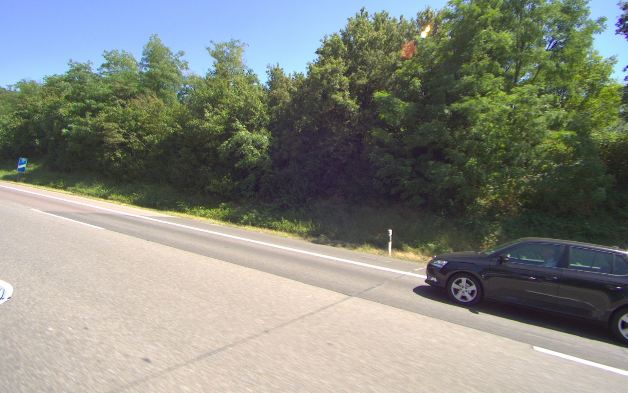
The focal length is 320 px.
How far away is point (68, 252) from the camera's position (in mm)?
6570

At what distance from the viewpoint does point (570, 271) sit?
6535mm

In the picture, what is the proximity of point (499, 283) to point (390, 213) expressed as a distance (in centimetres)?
1192

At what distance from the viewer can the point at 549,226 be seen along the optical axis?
46.1ft

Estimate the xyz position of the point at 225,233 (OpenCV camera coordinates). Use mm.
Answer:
(-3916, 1159, 14075)

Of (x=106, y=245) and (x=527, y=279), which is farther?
(x=106, y=245)

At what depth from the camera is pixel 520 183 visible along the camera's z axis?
14.6 meters

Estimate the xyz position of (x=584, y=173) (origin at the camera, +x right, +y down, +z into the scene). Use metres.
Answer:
(11.63, -1.32, 13.98)

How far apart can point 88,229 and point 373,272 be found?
29.2 ft

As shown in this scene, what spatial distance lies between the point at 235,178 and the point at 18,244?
56.4ft

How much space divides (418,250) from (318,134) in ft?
37.2

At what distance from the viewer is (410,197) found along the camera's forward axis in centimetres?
1827

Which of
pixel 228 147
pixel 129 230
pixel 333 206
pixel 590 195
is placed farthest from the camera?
pixel 228 147

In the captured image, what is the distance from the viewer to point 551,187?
46.6 feet

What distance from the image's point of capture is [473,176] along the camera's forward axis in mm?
15673

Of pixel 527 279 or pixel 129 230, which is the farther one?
pixel 129 230

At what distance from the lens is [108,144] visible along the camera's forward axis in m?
27.8

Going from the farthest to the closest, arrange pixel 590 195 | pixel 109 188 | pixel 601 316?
pixel 109 188, pixel 590 195, pixel 601 316

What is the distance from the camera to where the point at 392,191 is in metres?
17.7

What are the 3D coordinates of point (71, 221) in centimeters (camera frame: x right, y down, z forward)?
(-859, 56, 1135)

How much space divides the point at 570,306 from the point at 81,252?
924 cm

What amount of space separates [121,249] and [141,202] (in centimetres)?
2012

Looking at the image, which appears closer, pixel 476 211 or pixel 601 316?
pixel 601 316
